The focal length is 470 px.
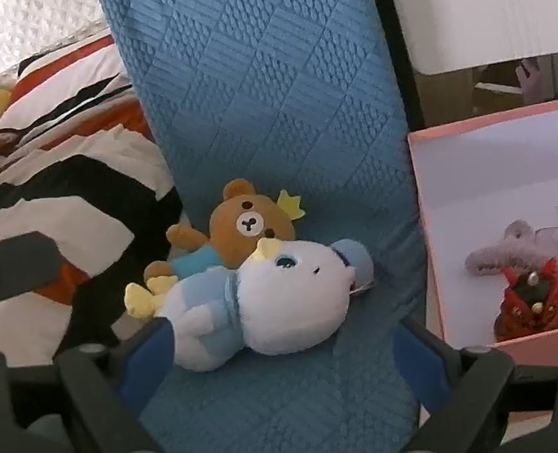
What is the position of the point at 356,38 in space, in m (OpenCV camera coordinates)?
(0.087, -0.213, 0.501)

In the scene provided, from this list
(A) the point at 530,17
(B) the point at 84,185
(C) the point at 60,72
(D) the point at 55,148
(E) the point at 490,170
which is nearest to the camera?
(A) the point at 530,17

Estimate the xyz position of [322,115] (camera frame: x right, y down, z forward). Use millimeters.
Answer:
(54, -138, 576)

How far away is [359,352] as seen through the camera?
1.580 ft

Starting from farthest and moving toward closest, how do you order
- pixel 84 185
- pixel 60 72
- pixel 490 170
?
pixel 60 72, pixel 84 185, pixel 490 170

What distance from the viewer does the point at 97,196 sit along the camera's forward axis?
2.163ft

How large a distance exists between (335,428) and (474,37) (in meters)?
0.46

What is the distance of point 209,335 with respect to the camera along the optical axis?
1.555ft

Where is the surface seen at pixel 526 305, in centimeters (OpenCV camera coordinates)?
(20.8, 6.7, 35.7)

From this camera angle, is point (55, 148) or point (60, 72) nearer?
point (55, 148)

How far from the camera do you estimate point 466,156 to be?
0.56m

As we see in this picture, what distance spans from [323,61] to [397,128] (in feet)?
0.39

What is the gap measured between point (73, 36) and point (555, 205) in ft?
4.32

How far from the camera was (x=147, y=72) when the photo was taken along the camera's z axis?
620 millimetres

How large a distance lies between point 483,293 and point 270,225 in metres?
0.28

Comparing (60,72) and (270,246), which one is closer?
(270,246)

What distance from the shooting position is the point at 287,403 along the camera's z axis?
46.6 cm

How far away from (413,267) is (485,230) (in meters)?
0.10

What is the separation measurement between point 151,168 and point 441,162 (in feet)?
1.42

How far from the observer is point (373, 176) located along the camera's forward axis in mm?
600

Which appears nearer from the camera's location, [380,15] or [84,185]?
[380,15]

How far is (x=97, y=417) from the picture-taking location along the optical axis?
0.223 feet

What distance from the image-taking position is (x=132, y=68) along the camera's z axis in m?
0.62
